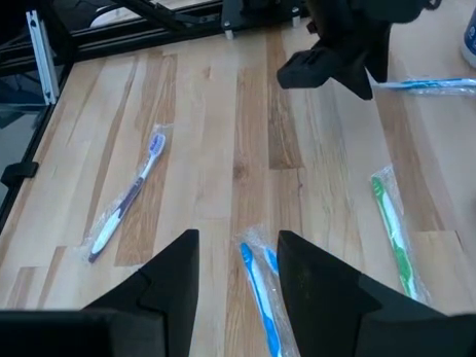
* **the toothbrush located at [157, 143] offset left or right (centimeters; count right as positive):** -8
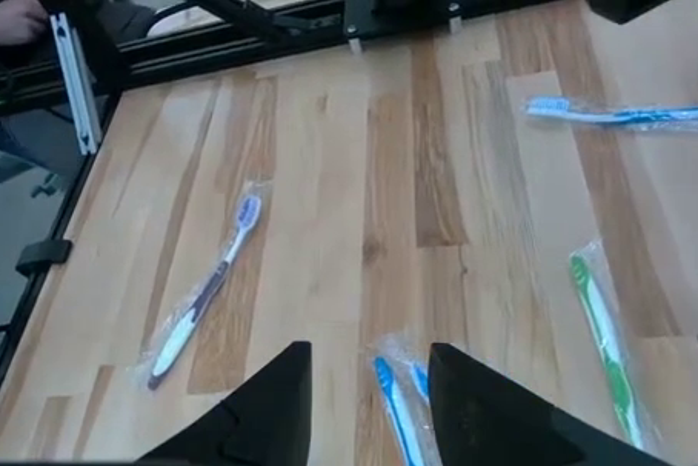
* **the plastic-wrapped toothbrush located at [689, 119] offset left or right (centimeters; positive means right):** 28
